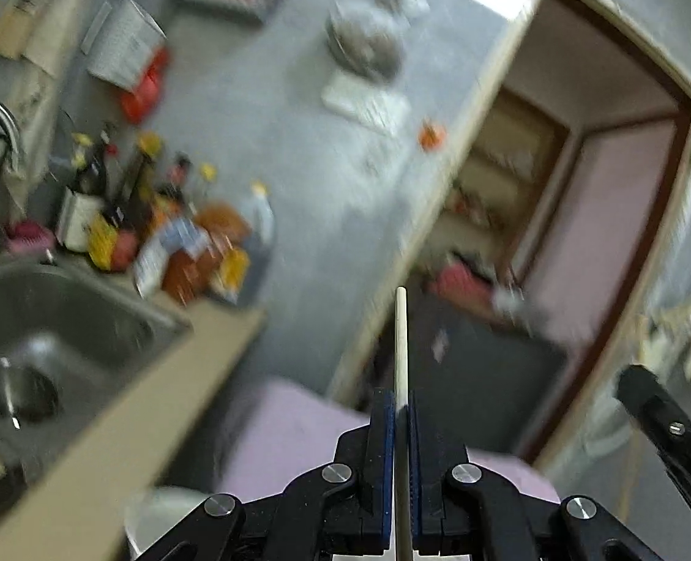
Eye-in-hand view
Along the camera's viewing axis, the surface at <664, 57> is 687 mm out.
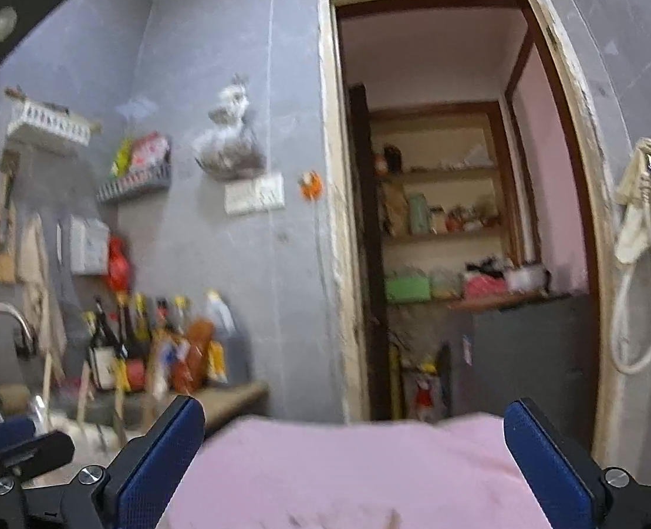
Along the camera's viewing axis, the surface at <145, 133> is 1096 mm out.
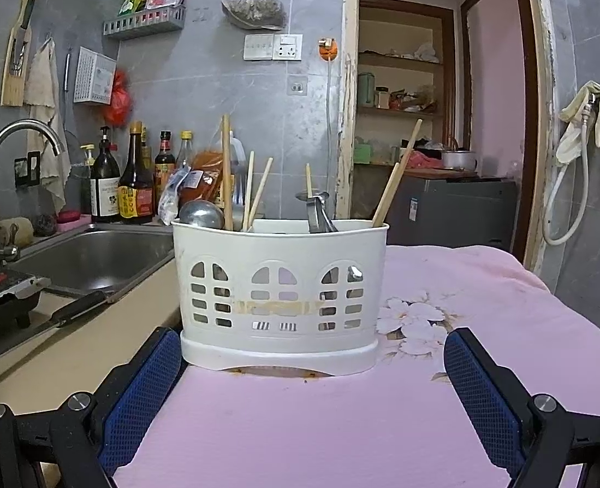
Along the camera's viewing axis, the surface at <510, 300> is 418 mm out.
